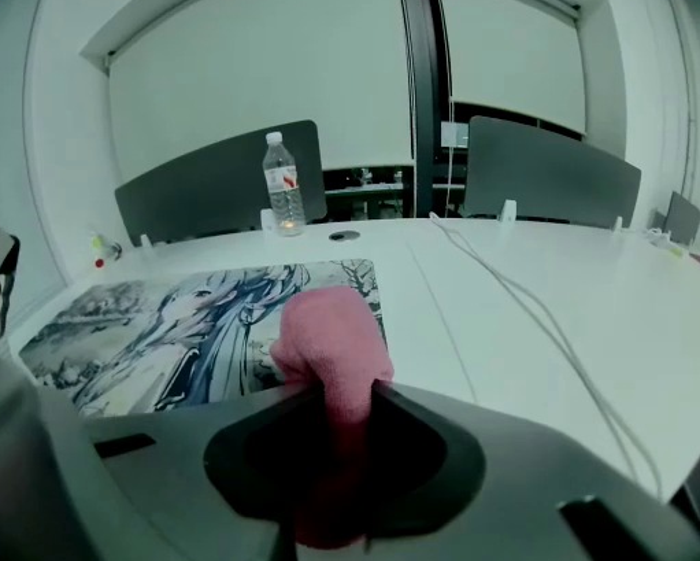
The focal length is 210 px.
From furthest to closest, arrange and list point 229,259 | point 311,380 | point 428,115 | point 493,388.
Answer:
point 428,115 → point 229,259 → point 493,388 → point 311,380

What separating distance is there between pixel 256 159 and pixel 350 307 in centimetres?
50.4

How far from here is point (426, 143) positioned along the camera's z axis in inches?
23.10

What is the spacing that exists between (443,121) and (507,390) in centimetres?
84.0

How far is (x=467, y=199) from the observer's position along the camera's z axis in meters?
0.461

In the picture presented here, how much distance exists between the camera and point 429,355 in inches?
6.27

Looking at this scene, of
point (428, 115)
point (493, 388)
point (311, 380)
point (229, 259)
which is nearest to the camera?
point (311, 380)

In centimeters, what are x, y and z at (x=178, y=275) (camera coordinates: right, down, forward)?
(-34.3, -0.9, 34.7)

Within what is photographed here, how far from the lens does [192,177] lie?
46.2cm

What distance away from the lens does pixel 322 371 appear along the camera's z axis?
0.100 meters

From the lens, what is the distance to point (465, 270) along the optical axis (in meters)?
0.268

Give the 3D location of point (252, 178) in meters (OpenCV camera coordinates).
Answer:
(-0.248, -0.258, 0.468)

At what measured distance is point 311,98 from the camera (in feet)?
1.682

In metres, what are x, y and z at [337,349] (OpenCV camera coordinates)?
(-0.006, 0.035, 0.102)

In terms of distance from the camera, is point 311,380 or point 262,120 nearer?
point 311,380

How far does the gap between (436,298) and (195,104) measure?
0.955m

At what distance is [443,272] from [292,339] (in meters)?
0.228

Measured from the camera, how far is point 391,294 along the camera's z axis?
0.239m

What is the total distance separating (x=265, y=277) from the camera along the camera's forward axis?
0.302 meters

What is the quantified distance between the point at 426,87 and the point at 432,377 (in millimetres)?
799

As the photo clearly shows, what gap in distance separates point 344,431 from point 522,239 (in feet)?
1.542

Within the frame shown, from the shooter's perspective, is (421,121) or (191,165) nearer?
(191,165)
